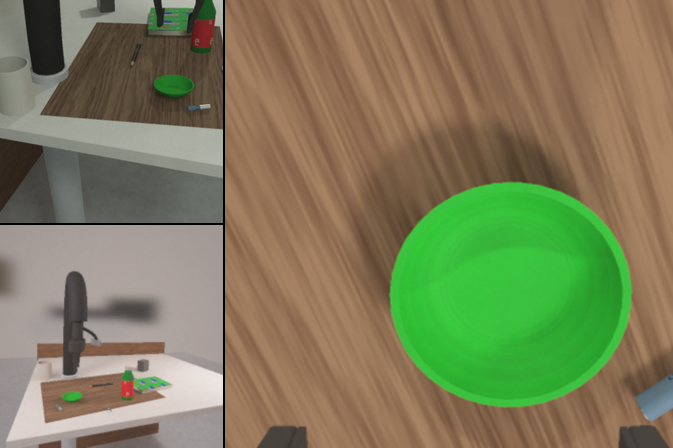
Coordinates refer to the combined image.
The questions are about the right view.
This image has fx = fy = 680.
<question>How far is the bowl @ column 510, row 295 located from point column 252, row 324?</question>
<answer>10.0 centimetres</answer>
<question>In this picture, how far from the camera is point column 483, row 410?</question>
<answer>26.8 centimetres</answer>
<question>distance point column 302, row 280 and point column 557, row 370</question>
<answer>10.1 centimetres</answer>
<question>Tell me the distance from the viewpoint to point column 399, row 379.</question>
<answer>26.6 centimetres</answer>
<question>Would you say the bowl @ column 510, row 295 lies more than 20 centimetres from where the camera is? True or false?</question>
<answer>true</answer>
